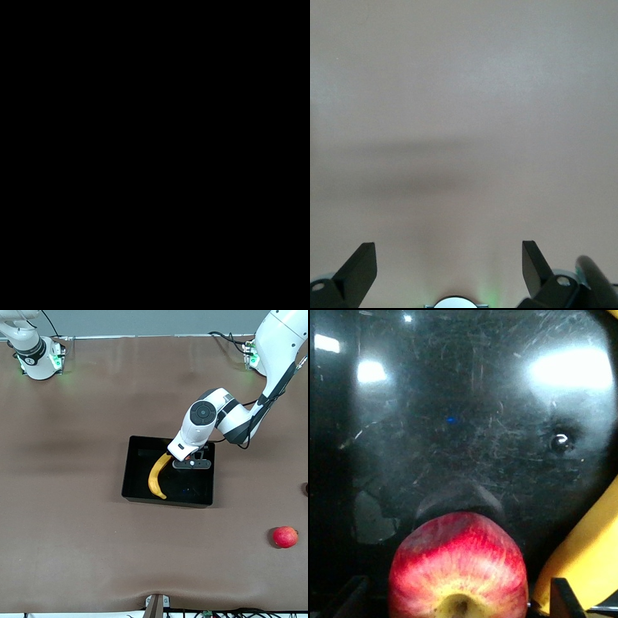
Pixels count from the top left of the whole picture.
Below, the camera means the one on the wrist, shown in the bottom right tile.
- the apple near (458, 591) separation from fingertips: 3.2 centimeters
